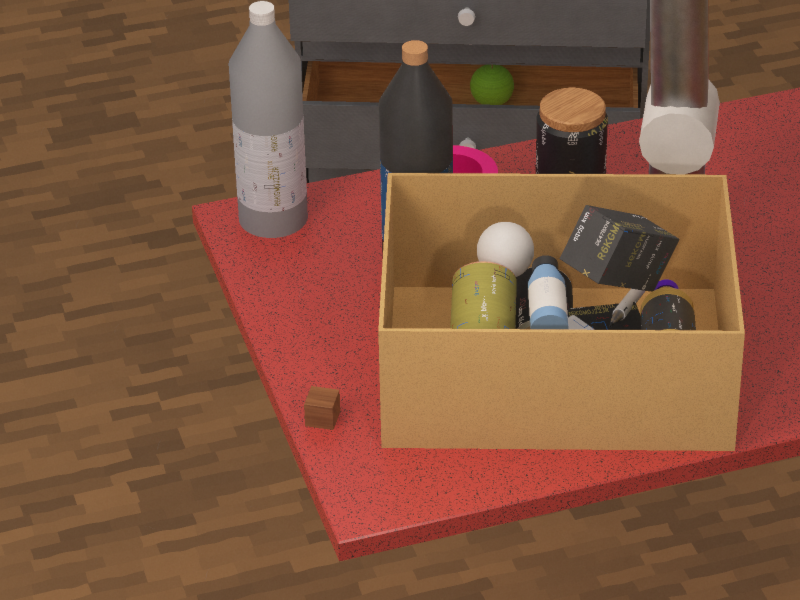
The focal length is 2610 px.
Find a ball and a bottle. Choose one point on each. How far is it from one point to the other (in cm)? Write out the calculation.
Ball: pixel (506, 246), depth ≈ 299.9 cm
Bottle: pixel (547, 295), depth ≈ 291.8 cm
Offset across the image ≈ 7.1 cm
Depth offset = 299.9 − 291.8 = 8.1 cm
Straight-line distance = √(offset across the image² + depth offset²) = √(7.1² + 8.1²) = 10.8 cm
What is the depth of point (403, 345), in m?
2.872
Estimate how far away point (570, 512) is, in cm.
415.6
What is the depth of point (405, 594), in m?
4.016
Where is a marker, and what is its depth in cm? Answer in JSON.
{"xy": [625, 305], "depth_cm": 301.9}
